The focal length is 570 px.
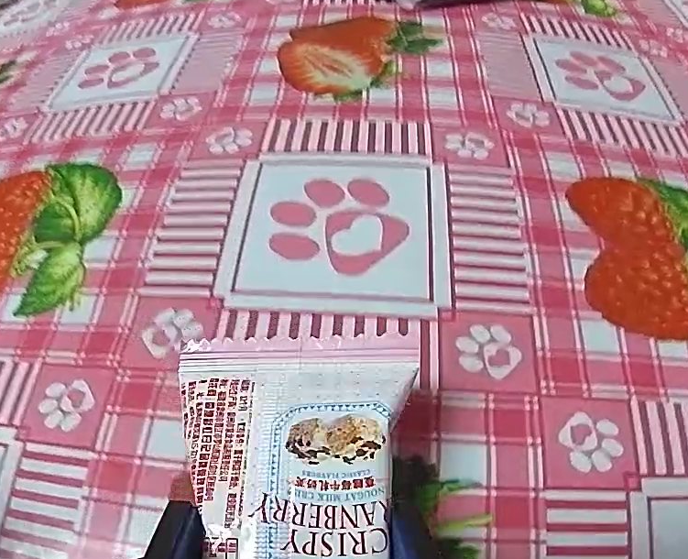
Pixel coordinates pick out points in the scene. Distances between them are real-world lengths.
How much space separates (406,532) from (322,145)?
0.161m

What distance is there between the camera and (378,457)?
0.113 meters

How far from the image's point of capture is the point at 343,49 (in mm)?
272

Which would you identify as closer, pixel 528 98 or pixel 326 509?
pixel 326 509

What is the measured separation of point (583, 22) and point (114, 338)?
310 mm

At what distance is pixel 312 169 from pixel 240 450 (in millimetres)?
126

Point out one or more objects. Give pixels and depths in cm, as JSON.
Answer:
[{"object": "white cranberry packet", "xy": [295, 485], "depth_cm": 10.9}, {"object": "tablecloth", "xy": [470, 127], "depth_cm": 22.8}]

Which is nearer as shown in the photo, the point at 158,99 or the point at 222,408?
the point at 222,408

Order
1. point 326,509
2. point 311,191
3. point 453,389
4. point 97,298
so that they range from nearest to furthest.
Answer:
point 326,509 → point 453,389 → point 97,298 → point 311,191

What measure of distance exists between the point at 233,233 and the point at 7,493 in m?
0.114

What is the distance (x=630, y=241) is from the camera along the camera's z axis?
7.43 inches

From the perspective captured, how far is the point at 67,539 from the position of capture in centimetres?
13.0

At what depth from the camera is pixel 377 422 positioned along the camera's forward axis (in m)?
0.118

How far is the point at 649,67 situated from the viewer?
0.269 meters

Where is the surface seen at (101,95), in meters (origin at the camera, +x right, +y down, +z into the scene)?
(-0.122, -0.099, 0.263)

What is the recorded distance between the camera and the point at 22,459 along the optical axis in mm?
144

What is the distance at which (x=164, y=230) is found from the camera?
0.198m

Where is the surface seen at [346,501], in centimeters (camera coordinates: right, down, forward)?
(0.1, 4.4, 10.7)
